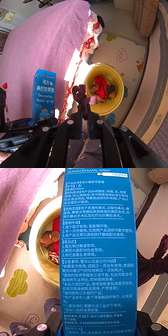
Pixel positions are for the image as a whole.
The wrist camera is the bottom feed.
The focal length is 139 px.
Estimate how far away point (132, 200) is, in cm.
7.9
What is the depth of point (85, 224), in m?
0.076
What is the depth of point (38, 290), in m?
0.623
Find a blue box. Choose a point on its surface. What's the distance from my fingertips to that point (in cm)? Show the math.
Where the fingertips would meet: at (98, 303), depth ≈ 13.1 cm
Blue box: at (98, 256), depth ≈ 7.6 cm
Forward = object depth − fingertip depth = 7.6 − 13.1 = -5.5 cm
Right of the fingertips ≈ 0.0 cm
Down from the fingertips ≈ -4.1 cm
Distance = √(forward² + right² + down²) = √((-5.5)² + 0.0² + (-4.1)²) = 6.9 cm
